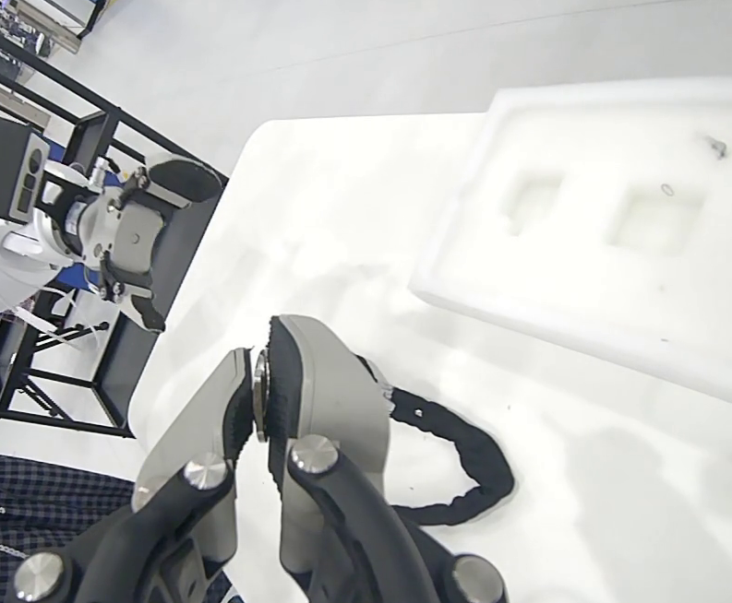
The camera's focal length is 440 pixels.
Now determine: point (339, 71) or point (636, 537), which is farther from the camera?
Point (339, 71).

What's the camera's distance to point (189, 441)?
87 millimeters.

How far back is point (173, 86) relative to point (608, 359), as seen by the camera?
2294 millimeters.

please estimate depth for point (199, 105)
2281 millimeters.

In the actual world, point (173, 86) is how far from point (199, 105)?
551 millimeters.

